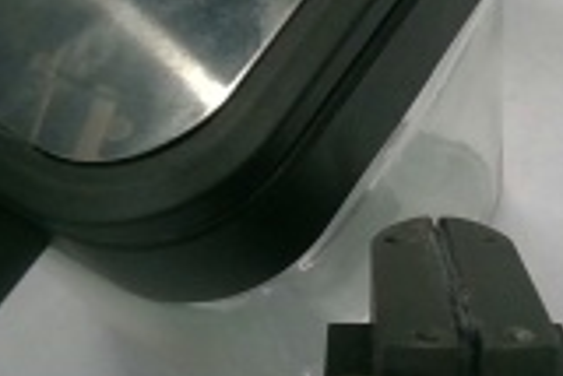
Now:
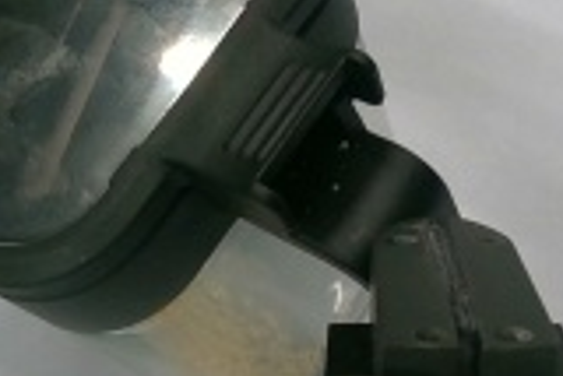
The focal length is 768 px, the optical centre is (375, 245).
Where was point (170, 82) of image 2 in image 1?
moved
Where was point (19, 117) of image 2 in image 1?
moved
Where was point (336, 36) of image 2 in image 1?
moved
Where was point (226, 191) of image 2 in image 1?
moved
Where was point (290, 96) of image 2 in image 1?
moved
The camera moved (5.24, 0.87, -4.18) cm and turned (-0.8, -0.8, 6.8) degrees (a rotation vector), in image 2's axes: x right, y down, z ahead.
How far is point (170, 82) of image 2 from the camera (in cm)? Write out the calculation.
Same point in image 1: it moved, so can't triangulate
Depth by eye ≈ 10.2 cm
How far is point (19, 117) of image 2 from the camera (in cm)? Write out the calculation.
Same point in image 1: it moved, so can't triangulate
Depth by eye ≈ 10.8 cm
